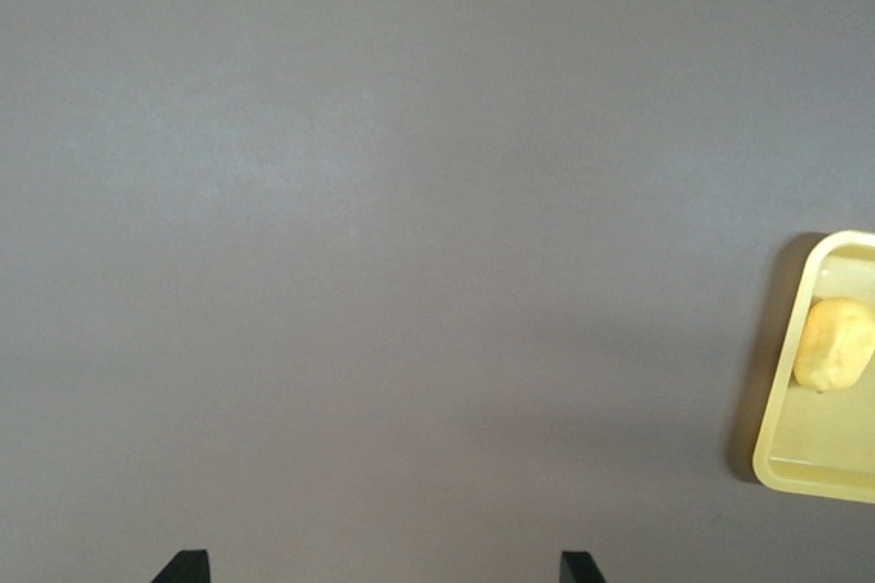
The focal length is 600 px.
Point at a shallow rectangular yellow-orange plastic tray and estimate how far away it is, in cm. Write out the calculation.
Pixel: (787, 467)
Opposite edges: (829, 234), (829, 498)
Span in pixels = 498 - 234 = 264 px
Physical span ≈ 26.5 cm
Depth = focal length * physical span / span in pixels = 600 * 26.5 / 264 = 60.2 cm
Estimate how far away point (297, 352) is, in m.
0.611
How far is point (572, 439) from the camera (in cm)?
62.2
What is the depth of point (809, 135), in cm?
55.0
